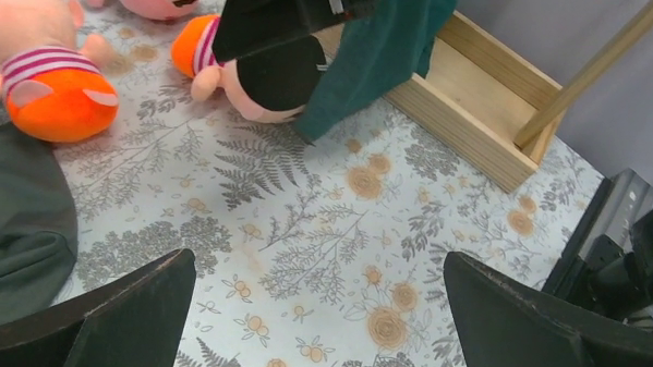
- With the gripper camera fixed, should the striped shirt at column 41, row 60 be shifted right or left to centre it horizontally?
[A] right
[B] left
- A
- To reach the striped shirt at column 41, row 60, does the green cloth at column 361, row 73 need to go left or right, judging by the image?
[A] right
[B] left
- B
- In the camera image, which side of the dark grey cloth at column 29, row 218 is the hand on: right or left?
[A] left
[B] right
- B
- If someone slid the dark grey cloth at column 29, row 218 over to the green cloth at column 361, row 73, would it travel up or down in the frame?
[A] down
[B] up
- B
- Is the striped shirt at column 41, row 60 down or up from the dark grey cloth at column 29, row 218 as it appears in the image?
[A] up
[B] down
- A
